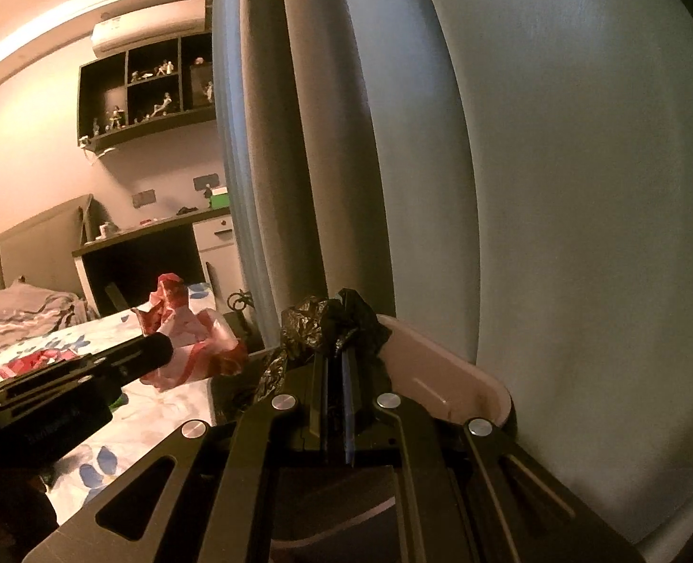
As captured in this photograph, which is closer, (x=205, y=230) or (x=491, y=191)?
(x=491, y=191)

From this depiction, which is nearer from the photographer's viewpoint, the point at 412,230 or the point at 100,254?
the point at 412,230

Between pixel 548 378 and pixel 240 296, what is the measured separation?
140.4cm

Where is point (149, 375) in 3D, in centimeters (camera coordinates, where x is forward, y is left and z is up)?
(13.1, 10.9, -5.4)

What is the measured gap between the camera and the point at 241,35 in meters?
0.269

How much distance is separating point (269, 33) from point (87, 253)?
1543mm

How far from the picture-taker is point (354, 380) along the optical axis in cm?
9.4

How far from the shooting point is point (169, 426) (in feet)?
0.818

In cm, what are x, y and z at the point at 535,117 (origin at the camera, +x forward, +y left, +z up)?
(12.5, -11.2, 9.4)

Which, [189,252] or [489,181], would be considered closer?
[489,181]

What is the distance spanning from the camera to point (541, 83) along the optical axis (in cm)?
11.1

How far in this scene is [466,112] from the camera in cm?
17.0

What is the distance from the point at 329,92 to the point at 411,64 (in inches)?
4.65

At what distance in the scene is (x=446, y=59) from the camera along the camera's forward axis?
16.6cm

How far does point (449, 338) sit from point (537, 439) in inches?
5.30

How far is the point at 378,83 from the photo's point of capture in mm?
238

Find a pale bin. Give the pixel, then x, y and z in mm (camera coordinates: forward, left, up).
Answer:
(449, 371), at (270, -103, -90)

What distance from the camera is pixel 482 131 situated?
6.53 inches

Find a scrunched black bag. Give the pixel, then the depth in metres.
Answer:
(331,324), 0.125 metres
